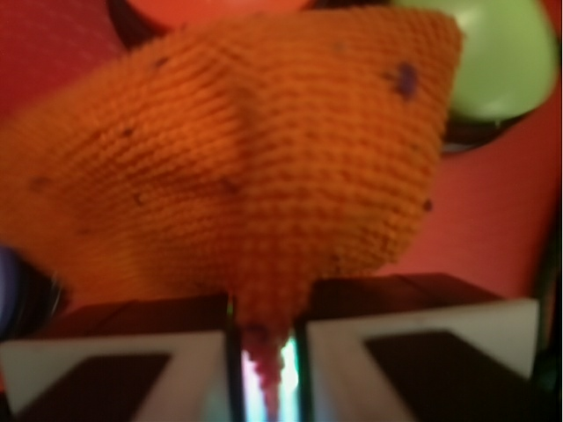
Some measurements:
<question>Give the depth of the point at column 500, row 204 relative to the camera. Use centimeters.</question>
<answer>12.5 cm</answer>
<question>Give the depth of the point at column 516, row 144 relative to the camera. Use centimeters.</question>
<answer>12.2 cm</answer>
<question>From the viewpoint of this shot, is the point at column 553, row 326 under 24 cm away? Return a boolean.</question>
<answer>true</answer>
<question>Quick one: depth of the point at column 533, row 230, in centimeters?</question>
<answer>12.7 cm</answer>
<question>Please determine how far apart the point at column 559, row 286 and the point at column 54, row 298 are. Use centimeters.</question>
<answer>23.4 cm</answer>
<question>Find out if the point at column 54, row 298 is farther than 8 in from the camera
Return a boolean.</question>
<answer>false</answer>
